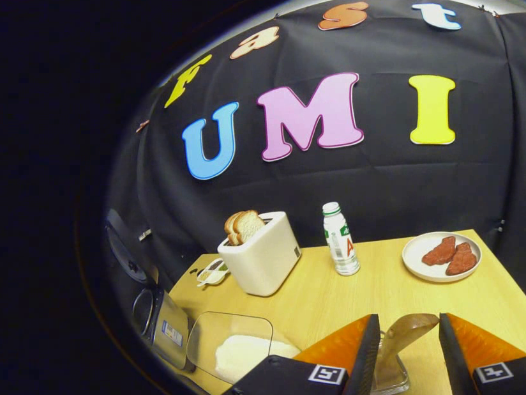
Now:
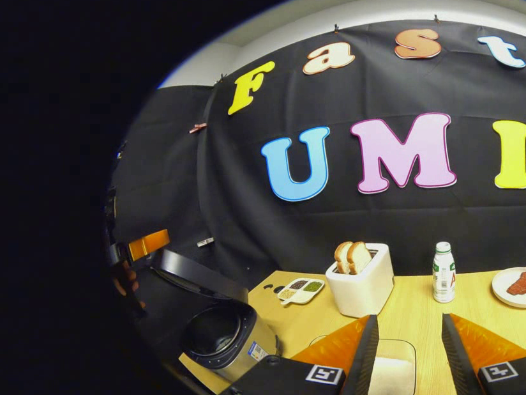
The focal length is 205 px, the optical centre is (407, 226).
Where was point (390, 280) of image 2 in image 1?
[293, 252]
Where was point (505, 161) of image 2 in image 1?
[422, 115]
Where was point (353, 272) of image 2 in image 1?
[240, 243]
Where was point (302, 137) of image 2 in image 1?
[215, 115]
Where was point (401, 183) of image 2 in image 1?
[304, 146]
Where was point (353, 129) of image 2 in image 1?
[259, 99]
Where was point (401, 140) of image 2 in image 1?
[305, 103]
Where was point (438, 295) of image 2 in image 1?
[339, 267]
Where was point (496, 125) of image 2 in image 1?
[413, 80]
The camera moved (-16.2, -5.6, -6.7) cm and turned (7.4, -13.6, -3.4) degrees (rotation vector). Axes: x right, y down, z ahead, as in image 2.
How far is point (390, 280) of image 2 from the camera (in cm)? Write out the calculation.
Match in image 1: (293, 252)
Lens distortion: too large to triangulate
Depth: about 66.5 cm
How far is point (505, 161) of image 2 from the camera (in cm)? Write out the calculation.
Match in image 1: (422, 115)
Lens distortion: too large to triangulate
Depth: about 70.5 cm
